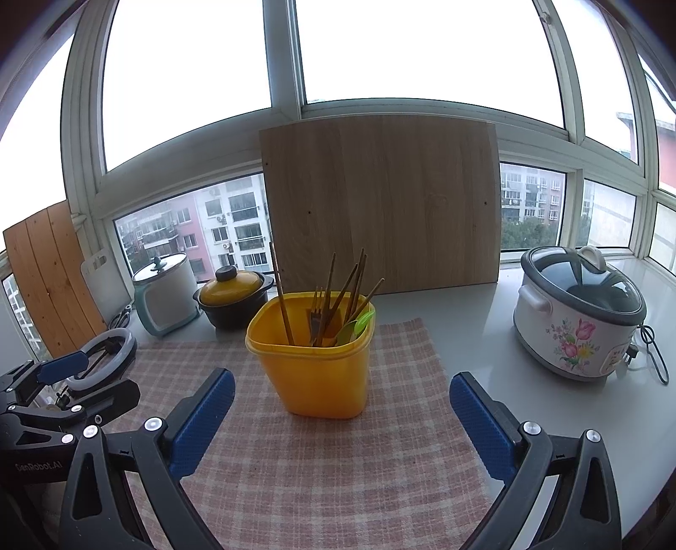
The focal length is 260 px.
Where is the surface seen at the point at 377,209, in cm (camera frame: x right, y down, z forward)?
(8.2, -18.2, 53.7)

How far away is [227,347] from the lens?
48.6 centimetres

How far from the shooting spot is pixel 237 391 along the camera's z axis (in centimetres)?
38.3

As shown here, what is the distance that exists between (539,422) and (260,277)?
0.61 m

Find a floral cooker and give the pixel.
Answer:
(579, 322)

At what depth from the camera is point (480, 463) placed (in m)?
0.23

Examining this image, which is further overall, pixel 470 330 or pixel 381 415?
pixel 470 330

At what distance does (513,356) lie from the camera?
375 millimetres

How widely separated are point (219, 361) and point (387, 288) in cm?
40.2

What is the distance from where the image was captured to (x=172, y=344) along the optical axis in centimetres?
50.8

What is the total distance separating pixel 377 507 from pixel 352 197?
1.769ft

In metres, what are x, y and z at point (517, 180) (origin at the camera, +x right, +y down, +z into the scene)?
(0.541, -0.345, 0.599)

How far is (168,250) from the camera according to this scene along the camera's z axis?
0.69 metres

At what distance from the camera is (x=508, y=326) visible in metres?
0.44

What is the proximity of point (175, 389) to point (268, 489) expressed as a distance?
269 millimetres

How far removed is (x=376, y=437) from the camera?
0.29m

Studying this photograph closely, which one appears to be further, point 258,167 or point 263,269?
point 263,269

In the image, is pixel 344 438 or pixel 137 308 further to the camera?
pixel 137 308
